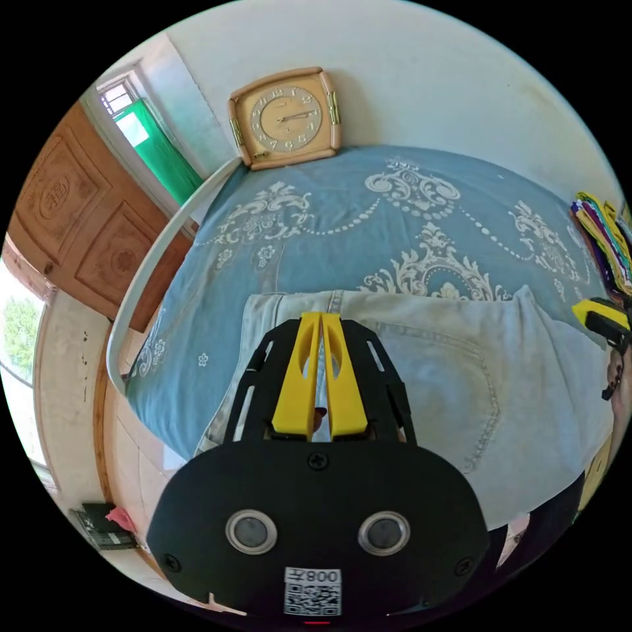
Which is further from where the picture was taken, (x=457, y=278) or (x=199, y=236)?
(x=199, y=236)

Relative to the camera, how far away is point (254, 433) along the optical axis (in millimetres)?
59

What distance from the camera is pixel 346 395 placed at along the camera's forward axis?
0.238ft

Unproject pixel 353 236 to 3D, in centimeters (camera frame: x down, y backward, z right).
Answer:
(-19.8, -39.2, 7.9)

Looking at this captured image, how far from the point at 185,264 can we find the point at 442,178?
0.911 meters

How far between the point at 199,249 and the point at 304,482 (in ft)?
2.248

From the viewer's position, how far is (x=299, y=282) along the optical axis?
1.220 ft

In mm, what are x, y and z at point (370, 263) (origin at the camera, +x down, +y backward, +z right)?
(-119, -354, 103)

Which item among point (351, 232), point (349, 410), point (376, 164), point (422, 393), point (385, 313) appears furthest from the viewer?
point (376, 164)

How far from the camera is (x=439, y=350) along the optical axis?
0.701 ft

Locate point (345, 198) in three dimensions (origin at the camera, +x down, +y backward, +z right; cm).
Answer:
(-35.4, -45.7, 7.7)

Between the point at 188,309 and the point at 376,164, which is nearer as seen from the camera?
the point at 188,309

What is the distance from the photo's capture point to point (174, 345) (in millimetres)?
385

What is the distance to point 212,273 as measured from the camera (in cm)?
45.0

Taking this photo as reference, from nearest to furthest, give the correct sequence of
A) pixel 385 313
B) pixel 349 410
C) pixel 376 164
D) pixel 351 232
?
pixel 349 410 < pixel 385 313 < pixel 351 232 < pixel 376 164

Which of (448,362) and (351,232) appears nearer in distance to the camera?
(448,362)

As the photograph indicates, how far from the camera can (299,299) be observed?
0.285 meters

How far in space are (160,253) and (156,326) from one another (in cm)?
22.9

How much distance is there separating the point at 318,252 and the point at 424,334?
279 millimetres

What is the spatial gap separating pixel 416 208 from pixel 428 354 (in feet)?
1.310

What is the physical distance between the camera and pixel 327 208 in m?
0.453

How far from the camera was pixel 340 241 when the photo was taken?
0.392m

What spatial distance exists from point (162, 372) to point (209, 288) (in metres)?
0.253
